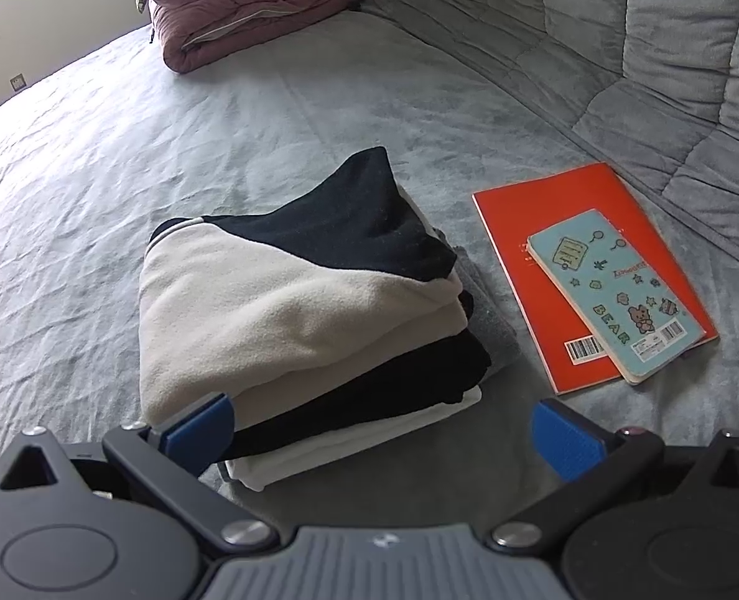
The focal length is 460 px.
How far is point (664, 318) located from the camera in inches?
12.69

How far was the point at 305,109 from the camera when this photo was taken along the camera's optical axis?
0.62m

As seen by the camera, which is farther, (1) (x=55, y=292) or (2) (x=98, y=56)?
(2) (x=98, y=56)

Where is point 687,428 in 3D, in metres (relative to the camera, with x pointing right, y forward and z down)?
(0.235, 0.275, 0.098)

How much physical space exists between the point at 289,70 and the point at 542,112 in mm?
439

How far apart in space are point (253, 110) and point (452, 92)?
0.30m

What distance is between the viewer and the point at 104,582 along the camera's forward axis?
4.2 centimetres

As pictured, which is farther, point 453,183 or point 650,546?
point 453,183

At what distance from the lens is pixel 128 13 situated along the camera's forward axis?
1.83 metres

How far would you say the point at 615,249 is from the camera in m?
0.37

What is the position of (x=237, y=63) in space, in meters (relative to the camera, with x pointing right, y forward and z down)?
(-0.259, 0.792, -0.459)

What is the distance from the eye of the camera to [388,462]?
1.011 ft

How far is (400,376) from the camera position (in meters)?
0.26

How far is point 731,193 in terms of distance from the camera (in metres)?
0.32

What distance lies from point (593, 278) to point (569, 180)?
0.14 metres

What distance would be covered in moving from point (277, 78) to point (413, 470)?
664 millimetres

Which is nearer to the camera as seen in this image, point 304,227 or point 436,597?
point 436,597

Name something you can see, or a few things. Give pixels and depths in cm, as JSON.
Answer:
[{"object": "orange book", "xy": [526, 205], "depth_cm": 43.0}, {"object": "quilted grey backrest", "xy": [721, 32], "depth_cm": 27.9}, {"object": "light blue notebook", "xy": [616, 293], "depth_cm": 34.6}]
